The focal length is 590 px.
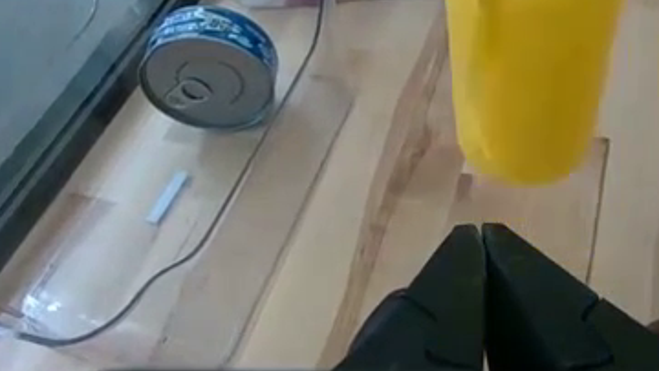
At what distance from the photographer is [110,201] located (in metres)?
0.431

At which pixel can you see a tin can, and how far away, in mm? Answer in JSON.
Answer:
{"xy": [207, 66], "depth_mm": 390}

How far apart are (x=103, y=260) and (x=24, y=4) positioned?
2150mm

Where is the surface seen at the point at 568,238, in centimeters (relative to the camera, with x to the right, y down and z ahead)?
(13.7, 3.1, 32.5)

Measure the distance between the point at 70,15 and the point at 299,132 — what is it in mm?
1978

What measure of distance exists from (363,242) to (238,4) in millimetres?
262

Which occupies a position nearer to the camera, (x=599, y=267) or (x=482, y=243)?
(x=482, y=243)

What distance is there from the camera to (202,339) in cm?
35.7

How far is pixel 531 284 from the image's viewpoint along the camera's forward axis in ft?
0.254

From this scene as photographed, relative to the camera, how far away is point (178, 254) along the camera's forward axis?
0.392 meters

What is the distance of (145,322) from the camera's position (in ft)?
1.223

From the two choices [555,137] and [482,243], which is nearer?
[482,243]

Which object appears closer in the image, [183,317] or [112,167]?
[183,317]

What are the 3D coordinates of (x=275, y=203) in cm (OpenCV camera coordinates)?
(-3.3, 1.1, 39.5)

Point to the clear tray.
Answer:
(231,165)

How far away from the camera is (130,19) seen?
51.8cm

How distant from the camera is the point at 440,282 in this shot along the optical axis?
0.261ft

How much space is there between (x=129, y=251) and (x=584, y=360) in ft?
1.241

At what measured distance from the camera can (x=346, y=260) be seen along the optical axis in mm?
358
